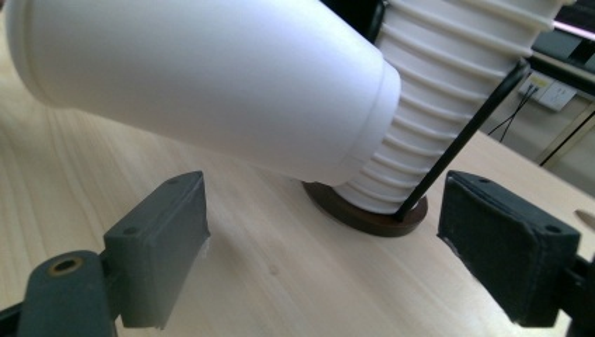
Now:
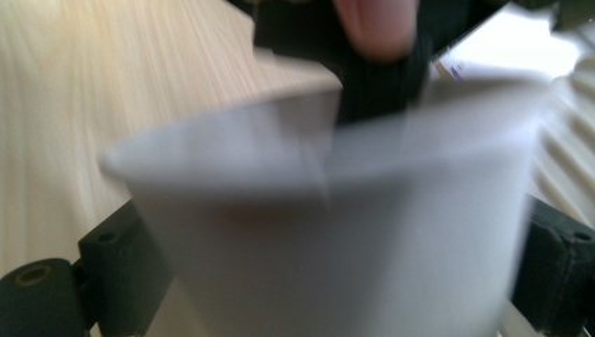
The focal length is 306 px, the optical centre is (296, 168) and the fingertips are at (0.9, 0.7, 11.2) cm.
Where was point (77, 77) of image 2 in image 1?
[56, 127]
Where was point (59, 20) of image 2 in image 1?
[28, 88]
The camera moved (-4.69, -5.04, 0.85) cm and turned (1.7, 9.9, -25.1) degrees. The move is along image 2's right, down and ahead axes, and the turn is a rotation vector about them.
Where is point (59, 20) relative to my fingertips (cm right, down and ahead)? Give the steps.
Match in image 1: (28, 88)
Lens distortion: small
Without the rotation = (28, 88) rotated by (-1.7, -9.9, 25.1) degrees = (-4, -51)
Disparity in y = -51 - 20 = -71 px
Pixels from centre = -51 - 168 = -219 px
Depth = (focal length * move down - pixels from centre * move ahead) / disparity = (306 * (-5.04) - (-219) * 0.85) / (-71) = (-1542.24 - (-186.15)) / (-71) = -1356.09 / (-71) = 19.1 cm
Right of the camera ~ -15.0 cm
Down from the camera ~ -9.3 cm
Offset = (right, down, depth) - fingertips = (-15.0, -9.3, 19.1) - (0.9, 0.7, 11.2) = (-15.9, -10.0, 7.9) cm
Between the fingers? no
